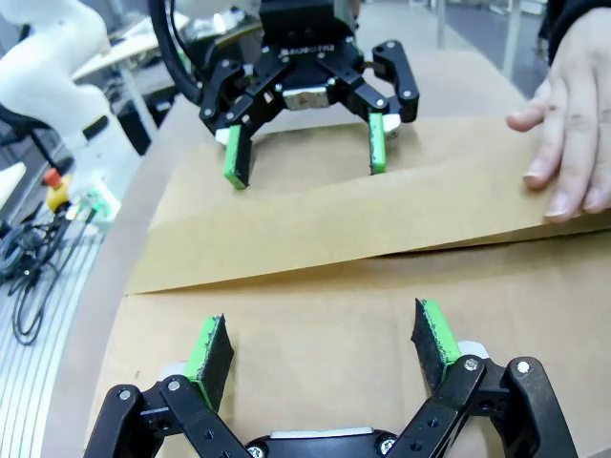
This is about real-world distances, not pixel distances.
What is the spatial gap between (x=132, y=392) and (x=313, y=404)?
2.94 inches

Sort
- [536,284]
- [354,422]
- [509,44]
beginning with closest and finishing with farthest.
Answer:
[354,422] → [536,284] → [509,44]

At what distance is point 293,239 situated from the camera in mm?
182

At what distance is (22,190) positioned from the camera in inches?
90.29

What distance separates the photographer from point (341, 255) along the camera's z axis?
17.1 cm

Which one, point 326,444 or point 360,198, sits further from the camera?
point 360,198

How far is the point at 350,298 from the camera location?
0.539 feet

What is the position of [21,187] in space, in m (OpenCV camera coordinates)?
(-2.478, -0.441, 2.288)

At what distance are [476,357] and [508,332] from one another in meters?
0.060

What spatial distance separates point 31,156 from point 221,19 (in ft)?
7.808

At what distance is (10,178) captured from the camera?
0.668 meters

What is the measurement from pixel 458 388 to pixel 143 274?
0.596 ft

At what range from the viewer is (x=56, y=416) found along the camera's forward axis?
0.800 ft

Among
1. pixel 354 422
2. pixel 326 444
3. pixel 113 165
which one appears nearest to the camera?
pixel 326 444

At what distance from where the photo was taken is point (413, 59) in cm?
56.7

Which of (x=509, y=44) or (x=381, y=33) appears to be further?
(x=381, y=33)

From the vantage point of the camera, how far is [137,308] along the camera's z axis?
0.182 meters

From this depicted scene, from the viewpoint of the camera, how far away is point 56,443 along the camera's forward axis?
22.5cm

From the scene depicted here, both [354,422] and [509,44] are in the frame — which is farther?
[509,44]

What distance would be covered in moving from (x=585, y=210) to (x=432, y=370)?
11.7cm

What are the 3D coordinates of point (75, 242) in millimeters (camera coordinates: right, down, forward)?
(-460, 10, 593)

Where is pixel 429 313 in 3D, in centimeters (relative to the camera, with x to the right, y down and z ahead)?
(4.5, 2.7, 11.9)

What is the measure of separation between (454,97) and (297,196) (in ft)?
1.299
